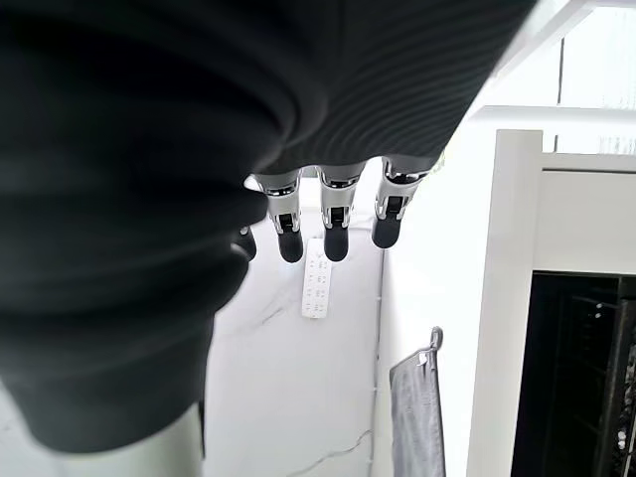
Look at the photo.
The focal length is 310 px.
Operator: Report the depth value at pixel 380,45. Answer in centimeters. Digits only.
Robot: 6.0
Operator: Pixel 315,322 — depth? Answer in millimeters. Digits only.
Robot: 900
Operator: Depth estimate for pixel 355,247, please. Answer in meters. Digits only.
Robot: 0.826
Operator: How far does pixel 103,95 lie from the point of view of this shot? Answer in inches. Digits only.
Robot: 1.7
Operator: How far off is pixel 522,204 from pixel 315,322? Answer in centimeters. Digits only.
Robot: 68.8
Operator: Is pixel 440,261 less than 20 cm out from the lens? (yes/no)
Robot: no
